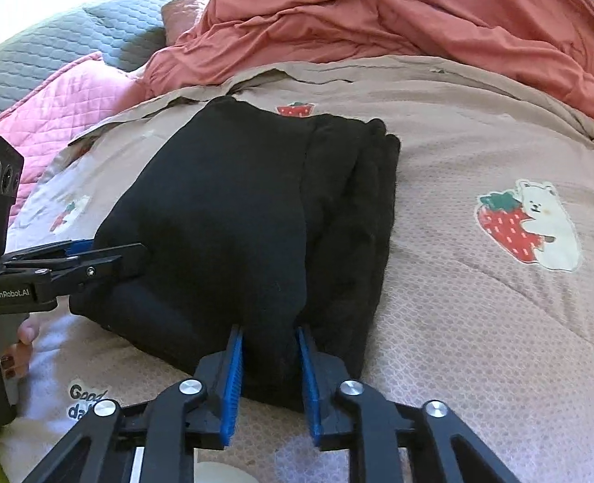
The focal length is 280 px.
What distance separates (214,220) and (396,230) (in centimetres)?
11.9

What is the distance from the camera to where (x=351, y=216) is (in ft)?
0.543

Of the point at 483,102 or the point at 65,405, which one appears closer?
the point at 65,405

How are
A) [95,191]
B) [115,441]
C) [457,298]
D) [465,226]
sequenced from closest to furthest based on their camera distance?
[115,441] → [457,298] → [465,226] → [95,191]

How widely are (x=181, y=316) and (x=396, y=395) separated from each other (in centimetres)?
11.1

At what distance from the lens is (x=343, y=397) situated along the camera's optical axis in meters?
0.071

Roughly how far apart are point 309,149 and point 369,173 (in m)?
0.046

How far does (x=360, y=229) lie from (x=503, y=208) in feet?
0.408

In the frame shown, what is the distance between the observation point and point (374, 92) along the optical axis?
337 millimetres

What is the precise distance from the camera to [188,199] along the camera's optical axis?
0.512 ft

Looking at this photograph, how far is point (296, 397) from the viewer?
4.44 inches

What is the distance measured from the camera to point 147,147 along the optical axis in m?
0.415

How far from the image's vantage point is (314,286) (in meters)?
0.137

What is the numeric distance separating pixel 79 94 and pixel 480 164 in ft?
3.264

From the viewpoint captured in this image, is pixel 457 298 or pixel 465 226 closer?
pixel 457 298

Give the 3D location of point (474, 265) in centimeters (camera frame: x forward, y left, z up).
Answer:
(15.0, -11.0, -1.3)

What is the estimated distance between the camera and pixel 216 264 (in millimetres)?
127

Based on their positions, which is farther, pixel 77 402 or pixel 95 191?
pixel 95 191

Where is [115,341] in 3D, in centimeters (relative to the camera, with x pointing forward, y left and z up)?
(16.2, 12.8, -6.9)

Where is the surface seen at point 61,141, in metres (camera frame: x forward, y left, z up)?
(0.559, 0.653, 0.305)

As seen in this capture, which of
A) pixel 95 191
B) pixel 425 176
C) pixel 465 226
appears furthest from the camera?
pixel 95 191

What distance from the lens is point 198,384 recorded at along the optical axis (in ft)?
0.237

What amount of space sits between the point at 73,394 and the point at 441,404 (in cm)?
22.3
